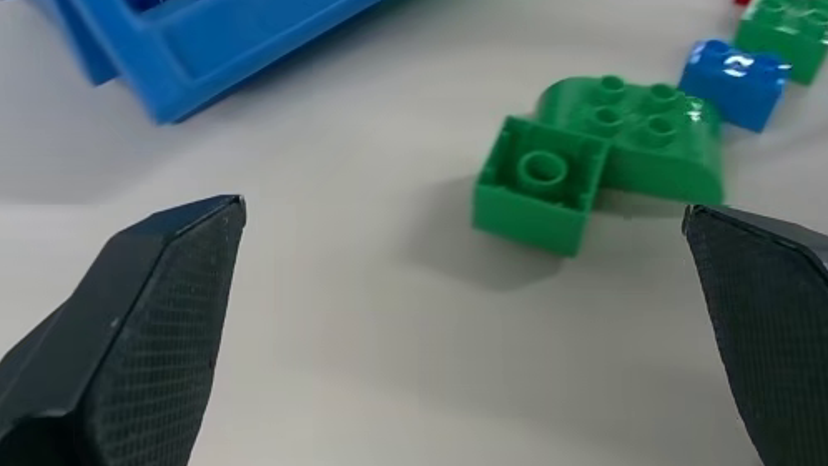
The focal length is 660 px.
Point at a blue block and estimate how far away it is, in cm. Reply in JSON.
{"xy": [739, 82], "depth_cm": 22.0}
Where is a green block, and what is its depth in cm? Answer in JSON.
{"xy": [536, 190], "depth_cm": 18.2}
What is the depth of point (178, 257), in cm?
7.6
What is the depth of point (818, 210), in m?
0.204
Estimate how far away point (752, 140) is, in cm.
22.6
